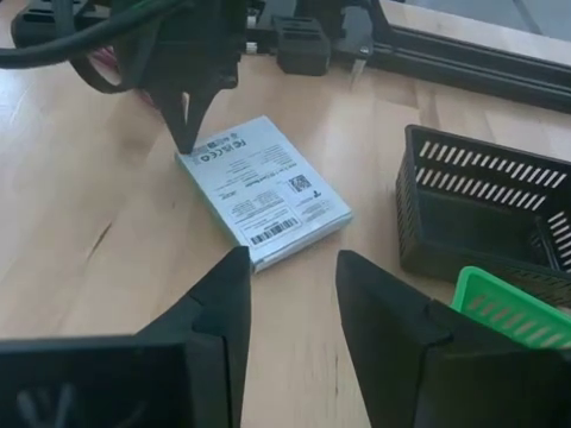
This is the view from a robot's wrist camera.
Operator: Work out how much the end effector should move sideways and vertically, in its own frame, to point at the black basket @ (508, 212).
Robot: 198 mm right, then 58 mm down
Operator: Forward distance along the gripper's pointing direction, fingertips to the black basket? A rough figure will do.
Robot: About 209 mm
